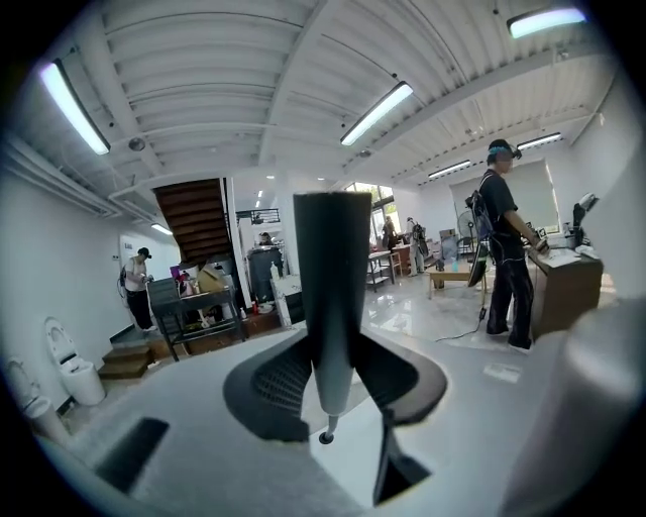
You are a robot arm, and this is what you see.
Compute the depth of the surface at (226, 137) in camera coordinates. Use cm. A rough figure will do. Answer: Approx. 158 cm
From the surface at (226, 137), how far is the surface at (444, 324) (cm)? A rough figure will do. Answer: Approx. 374 cm
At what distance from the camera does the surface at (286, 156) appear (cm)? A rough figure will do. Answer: Approx. 244 cm
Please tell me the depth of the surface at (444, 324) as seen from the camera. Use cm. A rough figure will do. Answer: Approx. 145 cm
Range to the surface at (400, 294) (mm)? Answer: Approx. 2728 mm
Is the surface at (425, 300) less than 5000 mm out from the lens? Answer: Yes
